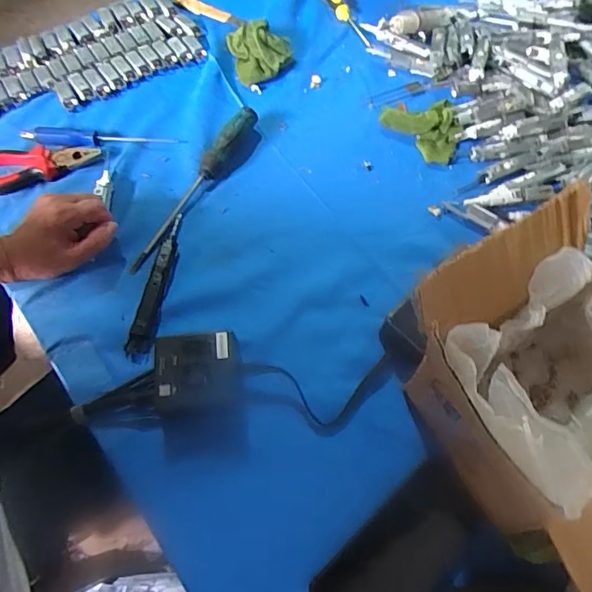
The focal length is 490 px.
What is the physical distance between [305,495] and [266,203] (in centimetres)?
33.0

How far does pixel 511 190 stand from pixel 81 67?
1.869 feet

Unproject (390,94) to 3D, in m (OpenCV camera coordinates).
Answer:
(0.127, -0.272, 0.656)

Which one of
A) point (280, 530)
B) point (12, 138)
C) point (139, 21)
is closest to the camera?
point (280, 530)

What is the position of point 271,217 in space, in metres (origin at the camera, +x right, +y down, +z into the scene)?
(-0.029, -0.093, 0.580)

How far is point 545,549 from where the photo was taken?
0.395m

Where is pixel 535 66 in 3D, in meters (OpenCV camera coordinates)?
(0.317, -0.304, 0.647)

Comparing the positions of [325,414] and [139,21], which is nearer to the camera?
[325,414]

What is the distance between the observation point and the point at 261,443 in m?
0.471

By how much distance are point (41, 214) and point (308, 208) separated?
0.288 m

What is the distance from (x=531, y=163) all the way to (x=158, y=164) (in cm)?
45.9

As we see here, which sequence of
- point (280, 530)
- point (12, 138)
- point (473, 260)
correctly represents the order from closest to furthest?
1. point (473, 260)
2. point (280, 530)
3. point (12, 138)

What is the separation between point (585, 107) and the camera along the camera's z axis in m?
0.622

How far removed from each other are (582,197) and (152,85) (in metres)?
0.536

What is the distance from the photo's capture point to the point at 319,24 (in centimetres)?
70.7

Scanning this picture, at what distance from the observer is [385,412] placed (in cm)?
48.9

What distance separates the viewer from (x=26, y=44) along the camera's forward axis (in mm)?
649

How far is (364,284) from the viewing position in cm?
53.8

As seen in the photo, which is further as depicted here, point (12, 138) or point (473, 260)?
point (12, 138)

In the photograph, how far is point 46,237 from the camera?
494 millimetres

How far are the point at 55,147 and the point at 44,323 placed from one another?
8.87 inches

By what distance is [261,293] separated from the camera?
1.749 ft

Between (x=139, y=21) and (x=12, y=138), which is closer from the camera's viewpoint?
(x=12, y=138)
